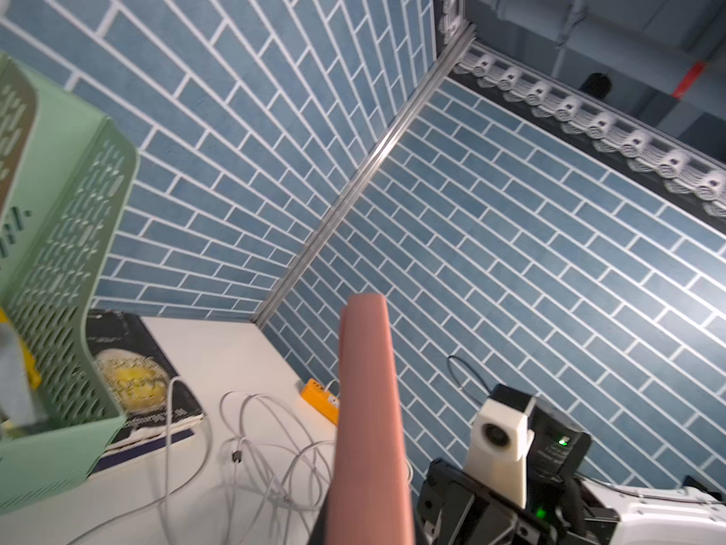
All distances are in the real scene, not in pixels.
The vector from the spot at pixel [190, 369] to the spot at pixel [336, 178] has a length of 50.0cm.
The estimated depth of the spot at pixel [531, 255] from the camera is 66.5cm.
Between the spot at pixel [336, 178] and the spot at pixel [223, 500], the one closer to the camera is the spot at pixel [223, 500].
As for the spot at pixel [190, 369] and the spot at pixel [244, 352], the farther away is the spot at pixel [244, 352].
